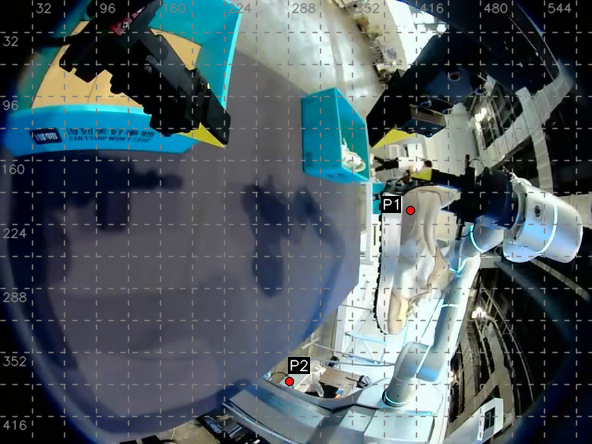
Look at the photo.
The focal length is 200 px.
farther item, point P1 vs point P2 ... point P2
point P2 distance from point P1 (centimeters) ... 247.2
